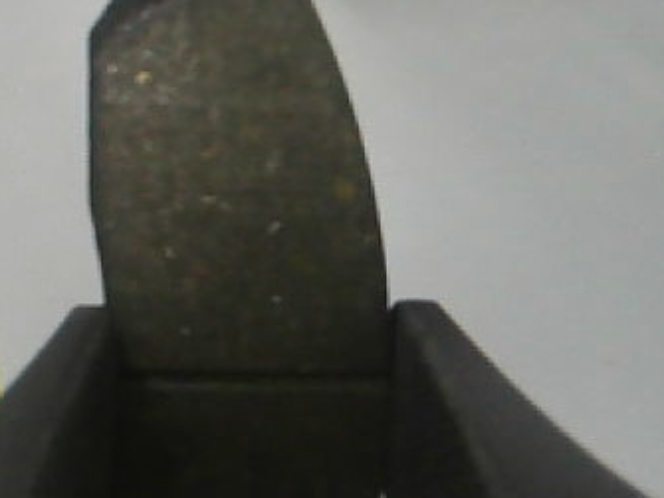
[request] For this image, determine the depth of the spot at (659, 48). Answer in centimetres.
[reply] 216.2 cm
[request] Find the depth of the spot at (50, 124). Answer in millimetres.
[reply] 1754 mm
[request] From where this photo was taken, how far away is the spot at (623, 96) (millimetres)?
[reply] 2014 mm
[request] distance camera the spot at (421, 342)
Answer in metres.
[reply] 0.113 m
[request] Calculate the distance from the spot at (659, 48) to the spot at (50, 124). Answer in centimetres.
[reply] 131.4 cm
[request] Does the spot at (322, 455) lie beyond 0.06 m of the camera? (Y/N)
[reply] Y
